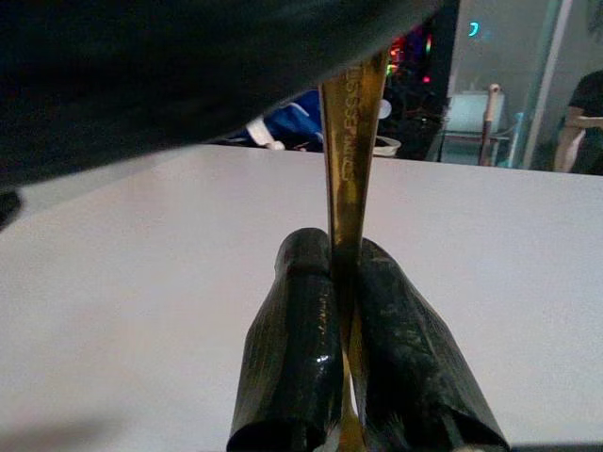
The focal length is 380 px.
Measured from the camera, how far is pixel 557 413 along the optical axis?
0.708 ft

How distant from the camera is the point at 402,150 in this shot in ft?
2.868

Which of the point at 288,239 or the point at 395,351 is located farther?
the point at 288,239

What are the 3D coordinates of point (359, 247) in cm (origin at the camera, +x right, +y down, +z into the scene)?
(1.2, 0.5, 7.7)

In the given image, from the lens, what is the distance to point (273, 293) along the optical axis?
0.074 m

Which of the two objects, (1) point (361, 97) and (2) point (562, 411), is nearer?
(1) point (361, 97)

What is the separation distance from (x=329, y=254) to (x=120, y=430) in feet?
0.644

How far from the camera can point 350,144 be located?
67 millimetres

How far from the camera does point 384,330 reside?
6.2cm

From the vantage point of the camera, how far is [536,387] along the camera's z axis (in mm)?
232

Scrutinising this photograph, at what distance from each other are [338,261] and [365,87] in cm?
3.3

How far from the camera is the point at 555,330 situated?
27.9 centimetres

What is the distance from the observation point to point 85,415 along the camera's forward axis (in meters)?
0.215

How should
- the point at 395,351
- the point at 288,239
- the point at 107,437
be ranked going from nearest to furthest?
1. the point at 395,351
2. the point at 288,239
3. the point at 107,437

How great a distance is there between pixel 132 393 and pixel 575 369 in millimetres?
278

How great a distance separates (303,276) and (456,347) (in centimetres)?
2.9

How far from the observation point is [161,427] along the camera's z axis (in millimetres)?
207

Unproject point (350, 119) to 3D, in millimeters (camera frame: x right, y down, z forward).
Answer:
(8, -18, 65)

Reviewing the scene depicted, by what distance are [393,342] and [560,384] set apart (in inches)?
9.43

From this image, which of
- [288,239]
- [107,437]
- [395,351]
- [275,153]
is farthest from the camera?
[275,153]

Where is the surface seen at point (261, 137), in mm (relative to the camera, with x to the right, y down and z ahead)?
(-92, -193, 866)
